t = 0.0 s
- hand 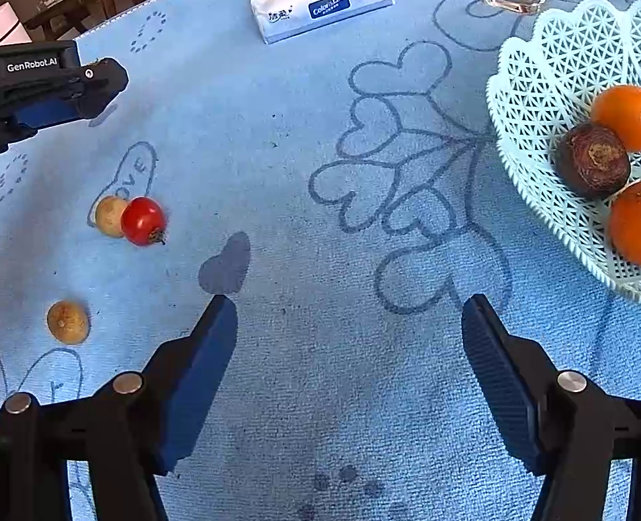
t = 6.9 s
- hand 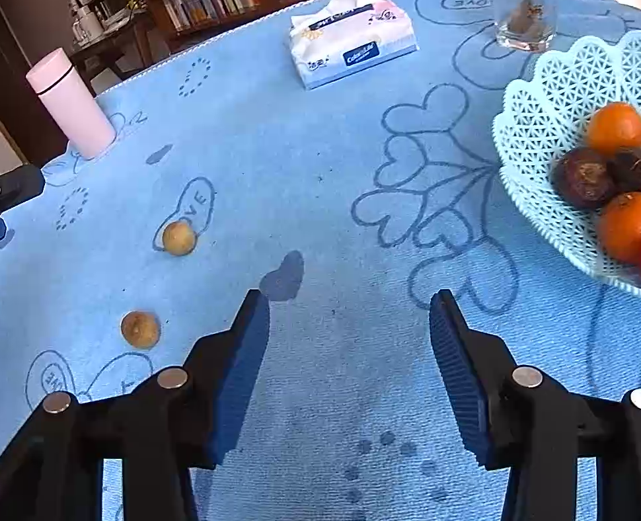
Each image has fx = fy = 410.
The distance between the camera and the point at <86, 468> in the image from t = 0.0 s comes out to 6.5 inches.
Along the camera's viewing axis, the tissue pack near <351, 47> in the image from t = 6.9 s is 14.2 inches out.
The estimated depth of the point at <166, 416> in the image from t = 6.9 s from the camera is 2.8 inches.
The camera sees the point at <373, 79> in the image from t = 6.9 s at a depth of 14.2 inches.
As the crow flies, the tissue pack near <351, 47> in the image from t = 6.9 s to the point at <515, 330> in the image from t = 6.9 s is 12.2 inches.
